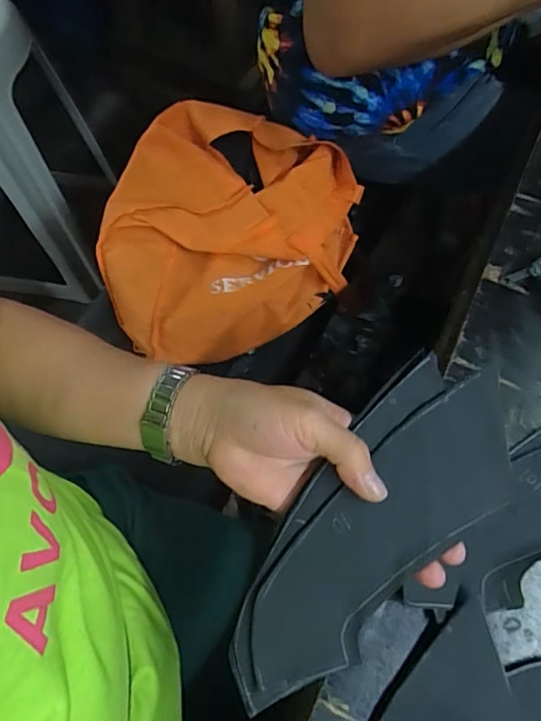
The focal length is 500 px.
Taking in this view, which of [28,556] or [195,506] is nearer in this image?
[28,556]

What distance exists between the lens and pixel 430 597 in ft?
0.971

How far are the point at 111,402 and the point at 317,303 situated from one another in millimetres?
338

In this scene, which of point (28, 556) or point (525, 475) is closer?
point (28, 556)

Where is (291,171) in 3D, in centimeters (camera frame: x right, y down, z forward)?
(2.6, -22.7, 59.5)

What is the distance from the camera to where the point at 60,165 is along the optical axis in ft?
4.318

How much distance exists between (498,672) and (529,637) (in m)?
0.032

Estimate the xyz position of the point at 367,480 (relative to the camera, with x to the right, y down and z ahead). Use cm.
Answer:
(5.2, 6.4, 26.5)

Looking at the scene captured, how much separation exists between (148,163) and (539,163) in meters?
0.448

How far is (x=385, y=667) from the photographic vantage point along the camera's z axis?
287 millimetres

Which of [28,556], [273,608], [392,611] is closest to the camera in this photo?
[28,556]

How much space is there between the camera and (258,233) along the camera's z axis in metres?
0.567

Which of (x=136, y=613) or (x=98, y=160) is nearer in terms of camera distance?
(x=136, y=613)

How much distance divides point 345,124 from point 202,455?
482 mm

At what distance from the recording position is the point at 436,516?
27.4cm

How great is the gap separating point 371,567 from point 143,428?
15.9cm

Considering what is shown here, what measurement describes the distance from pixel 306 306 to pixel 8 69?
26.10 inches

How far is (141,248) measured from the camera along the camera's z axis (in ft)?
1.922

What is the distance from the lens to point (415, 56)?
1.501ft

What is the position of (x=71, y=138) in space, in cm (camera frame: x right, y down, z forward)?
(-49.5, -55.2, 123.4)

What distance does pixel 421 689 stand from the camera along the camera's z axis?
0.921ft

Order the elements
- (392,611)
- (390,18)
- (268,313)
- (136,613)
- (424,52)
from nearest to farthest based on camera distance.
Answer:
(392,611) → (136,613) → (390,18) → (424,52) → (268,313)

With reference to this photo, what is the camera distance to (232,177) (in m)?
0.641
